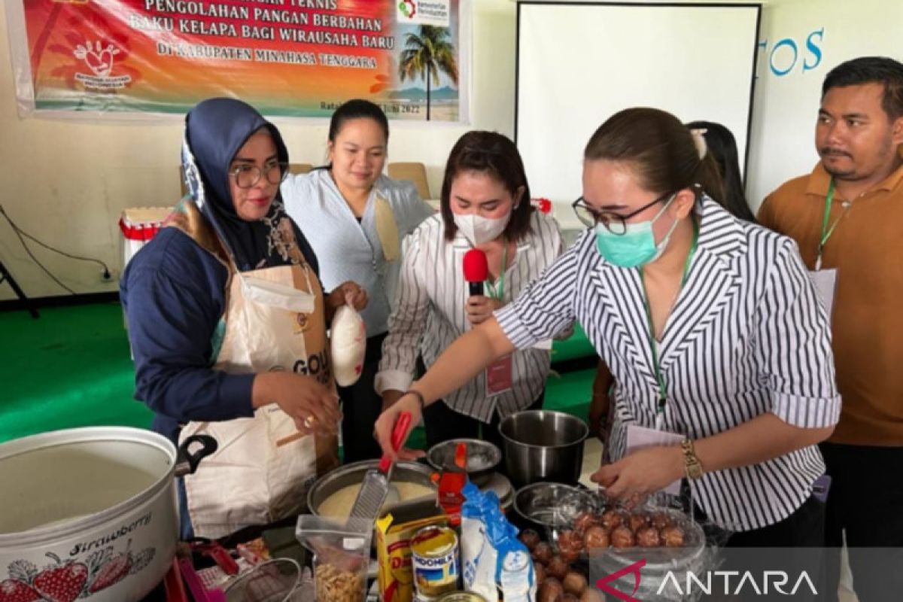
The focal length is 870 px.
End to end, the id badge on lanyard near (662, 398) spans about 1.7 ft.
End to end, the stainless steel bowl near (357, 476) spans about 0.8 ft.
